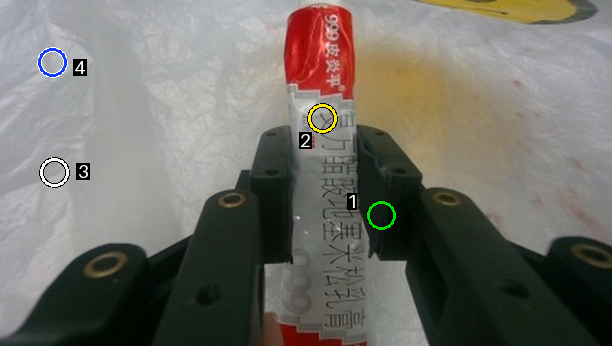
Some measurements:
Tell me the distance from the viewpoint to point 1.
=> 0.08 m
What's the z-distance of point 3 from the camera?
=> 0.12 m
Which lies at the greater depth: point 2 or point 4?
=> point 4
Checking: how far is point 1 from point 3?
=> 0.12 m
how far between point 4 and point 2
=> 0.13 m
